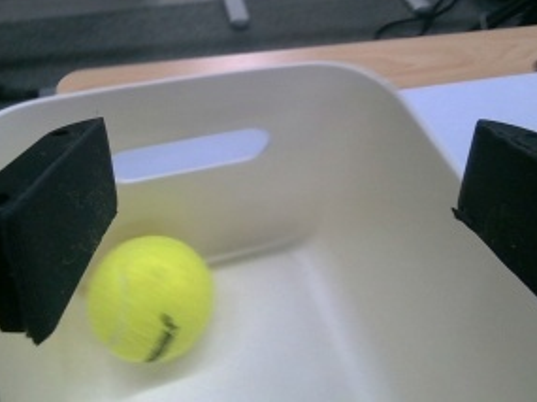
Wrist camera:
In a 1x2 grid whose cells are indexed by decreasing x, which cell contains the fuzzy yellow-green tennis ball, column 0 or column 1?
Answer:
column 1
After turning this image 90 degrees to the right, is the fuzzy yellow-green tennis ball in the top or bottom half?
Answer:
top
